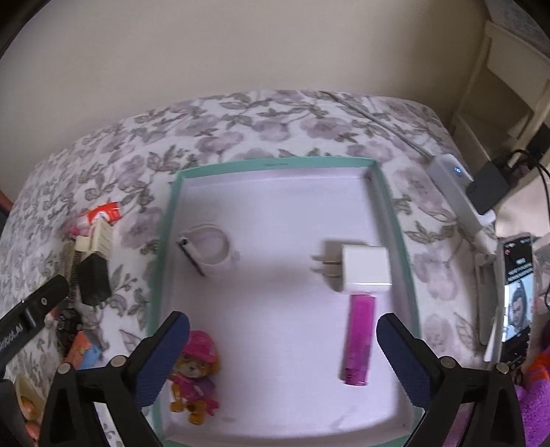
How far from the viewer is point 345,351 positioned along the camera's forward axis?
168mm

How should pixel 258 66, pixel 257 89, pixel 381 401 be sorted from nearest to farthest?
pixel 381 401
pixel 258 66
pixel 257 89

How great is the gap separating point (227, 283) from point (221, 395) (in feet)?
0.352

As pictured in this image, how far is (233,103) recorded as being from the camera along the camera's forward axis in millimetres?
374

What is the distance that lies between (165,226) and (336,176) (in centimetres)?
20.0

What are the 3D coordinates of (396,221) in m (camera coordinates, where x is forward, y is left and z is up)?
(0.199, -0.117, 0.004)

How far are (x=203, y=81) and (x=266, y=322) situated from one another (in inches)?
17.79

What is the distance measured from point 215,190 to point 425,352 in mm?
257

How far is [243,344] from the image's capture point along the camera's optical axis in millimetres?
178

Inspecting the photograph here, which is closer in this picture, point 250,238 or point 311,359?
point 311,359

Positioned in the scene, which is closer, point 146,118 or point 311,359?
point 311,359

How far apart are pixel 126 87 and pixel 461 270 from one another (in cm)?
69.5

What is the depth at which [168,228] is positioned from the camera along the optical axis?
22.0cm

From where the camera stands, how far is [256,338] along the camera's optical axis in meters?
0.180

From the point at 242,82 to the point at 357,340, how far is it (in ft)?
1.529

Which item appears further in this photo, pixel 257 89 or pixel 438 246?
pixel 257 89

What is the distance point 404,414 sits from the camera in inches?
4.99

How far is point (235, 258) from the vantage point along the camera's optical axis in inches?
8.43

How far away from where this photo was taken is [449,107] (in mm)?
369

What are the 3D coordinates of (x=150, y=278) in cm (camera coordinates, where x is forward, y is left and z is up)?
(21.8, 13.8, -5.7)

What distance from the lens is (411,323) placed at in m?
0.157

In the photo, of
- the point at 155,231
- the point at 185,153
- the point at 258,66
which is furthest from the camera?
the point at 258,66

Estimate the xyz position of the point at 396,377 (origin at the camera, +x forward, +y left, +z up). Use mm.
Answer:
(148, -111, -137)
